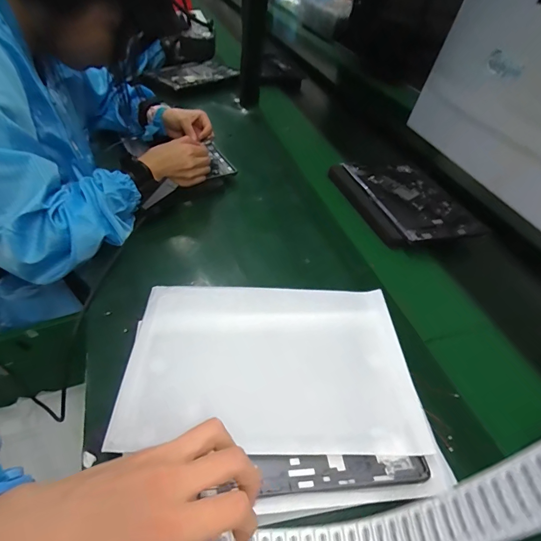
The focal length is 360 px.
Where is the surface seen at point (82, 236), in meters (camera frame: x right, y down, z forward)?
(-0.243, -0.044, 0.460)

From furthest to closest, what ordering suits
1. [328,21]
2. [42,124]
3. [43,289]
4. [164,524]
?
[328,21]
[43,289]
[42,124]
[164,524]

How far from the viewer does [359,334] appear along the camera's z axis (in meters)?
0.408

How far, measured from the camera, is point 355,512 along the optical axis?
30.6cm

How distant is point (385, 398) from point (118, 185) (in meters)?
0.442

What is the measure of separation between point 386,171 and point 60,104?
60.9 cm

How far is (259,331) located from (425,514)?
218 mm

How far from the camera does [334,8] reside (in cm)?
172.6

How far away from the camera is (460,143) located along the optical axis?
24.63 inches

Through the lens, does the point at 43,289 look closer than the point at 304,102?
Yes

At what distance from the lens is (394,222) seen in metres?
0.615

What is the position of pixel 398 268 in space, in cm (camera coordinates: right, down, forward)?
(20.1, -0.3, 55.8)

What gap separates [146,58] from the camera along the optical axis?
95.9 cm

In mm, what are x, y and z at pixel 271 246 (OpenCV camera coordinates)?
(1, -38, 569)

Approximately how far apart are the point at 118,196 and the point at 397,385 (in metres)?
0.434

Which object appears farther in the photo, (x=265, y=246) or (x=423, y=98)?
(x=423, y=98)

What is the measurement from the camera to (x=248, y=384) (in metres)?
0.357

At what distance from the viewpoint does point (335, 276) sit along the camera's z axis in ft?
1.756

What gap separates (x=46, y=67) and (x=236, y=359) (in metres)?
0.558

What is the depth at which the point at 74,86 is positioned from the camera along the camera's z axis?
0.652 m

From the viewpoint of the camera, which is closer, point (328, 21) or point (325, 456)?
point (325, 456)

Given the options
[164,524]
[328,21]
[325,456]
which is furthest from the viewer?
[328,21]

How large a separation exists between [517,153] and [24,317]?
0.829 m
